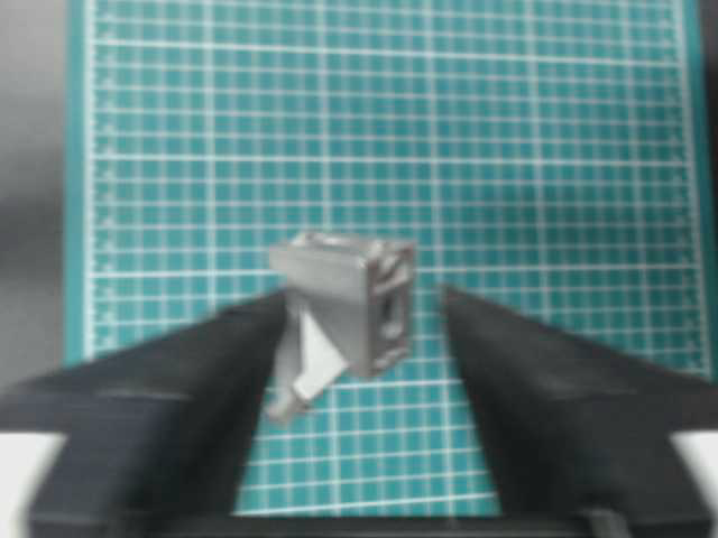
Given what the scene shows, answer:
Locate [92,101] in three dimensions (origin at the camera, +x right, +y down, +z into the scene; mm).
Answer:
(-105, -71, 291)

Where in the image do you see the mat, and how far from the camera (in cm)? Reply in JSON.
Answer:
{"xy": [539, 147], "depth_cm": 32.2}

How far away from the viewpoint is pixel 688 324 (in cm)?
33.0

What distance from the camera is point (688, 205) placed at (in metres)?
0.335

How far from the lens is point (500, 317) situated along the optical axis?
0.122 metres

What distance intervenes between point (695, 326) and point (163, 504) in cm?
30.5

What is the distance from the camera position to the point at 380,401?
0.990ft

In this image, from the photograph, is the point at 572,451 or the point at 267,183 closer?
the point at 572,451

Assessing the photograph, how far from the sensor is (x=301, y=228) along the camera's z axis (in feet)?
0.989

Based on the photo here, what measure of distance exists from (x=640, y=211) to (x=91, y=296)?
0.785 ft

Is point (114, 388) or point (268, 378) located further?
point (268, 378)

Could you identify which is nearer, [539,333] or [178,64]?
[539,333]

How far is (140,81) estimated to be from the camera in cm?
29.5

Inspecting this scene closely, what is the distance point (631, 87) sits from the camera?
1.094 feet

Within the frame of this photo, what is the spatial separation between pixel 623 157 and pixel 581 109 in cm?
2.9

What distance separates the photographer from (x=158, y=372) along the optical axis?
0.096 metres

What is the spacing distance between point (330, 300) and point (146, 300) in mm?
169

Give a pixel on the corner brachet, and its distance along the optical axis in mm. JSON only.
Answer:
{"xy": [353, 296], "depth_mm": 133}

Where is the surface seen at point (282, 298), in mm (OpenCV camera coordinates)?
(-14, 4, 142)
